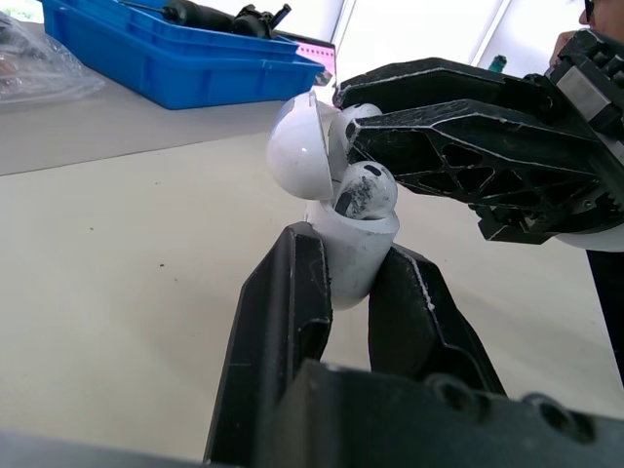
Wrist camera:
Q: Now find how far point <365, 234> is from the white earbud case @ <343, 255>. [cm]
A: 0.7 cm
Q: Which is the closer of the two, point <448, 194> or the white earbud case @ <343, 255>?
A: the white earbud case @ <343, 255>
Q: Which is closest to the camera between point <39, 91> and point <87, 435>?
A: point <87, 435>
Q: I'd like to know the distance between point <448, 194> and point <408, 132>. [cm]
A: 2.5 cm
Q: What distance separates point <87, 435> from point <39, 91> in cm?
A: 32.1 cm
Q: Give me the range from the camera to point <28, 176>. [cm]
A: 24.7 cm
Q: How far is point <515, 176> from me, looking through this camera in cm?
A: 9.7 cm
